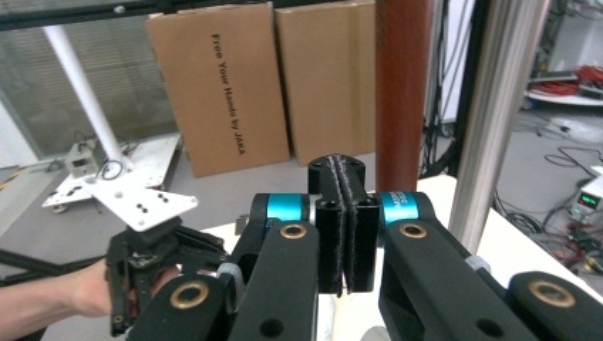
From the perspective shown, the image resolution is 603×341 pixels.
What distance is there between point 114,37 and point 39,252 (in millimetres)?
1516

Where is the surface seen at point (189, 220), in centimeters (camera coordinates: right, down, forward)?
(-58.4, 26.9, 161.0)

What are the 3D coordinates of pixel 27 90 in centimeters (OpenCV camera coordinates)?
(-198.2, -57.3, 222.0)

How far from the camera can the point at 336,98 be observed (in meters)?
1.836

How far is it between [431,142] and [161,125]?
2147mm

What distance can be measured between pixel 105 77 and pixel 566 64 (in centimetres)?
351.4

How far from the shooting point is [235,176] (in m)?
1.935

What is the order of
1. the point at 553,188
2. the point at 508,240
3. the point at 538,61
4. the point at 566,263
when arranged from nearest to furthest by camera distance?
the point at 508,240
the point at 566,263
the point at 553,188
the point at 538,61

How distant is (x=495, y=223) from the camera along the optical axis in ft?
1.708

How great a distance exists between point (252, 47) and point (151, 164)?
1.034 metres

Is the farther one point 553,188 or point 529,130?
point 529,130

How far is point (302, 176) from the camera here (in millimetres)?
1858

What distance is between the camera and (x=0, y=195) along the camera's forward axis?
2070mm

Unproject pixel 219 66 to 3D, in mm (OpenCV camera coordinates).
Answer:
(-447, -563, 1679)

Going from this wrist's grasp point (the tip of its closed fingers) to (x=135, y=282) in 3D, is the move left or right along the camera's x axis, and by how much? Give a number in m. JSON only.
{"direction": "left", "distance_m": 0.155}

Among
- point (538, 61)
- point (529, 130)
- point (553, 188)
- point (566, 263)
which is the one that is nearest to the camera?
point (566, 263)

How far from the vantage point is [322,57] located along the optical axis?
66.78 inches

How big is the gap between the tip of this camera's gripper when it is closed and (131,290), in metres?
0.242

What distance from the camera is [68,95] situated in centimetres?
229.0

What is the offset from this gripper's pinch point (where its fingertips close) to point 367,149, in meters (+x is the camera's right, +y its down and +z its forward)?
(0.431, -0.138, 1.960)

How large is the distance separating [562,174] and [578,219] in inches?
17.97

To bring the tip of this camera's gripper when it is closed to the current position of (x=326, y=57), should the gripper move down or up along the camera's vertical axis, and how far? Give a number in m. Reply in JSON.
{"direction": "up", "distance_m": 0.624}

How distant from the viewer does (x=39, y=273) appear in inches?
52.96

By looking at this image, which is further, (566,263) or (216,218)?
(216,218)

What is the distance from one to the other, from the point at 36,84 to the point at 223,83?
156.0 cm

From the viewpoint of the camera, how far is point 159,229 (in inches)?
11.38

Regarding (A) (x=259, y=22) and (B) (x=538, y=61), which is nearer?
(A) (x=259, y=22)
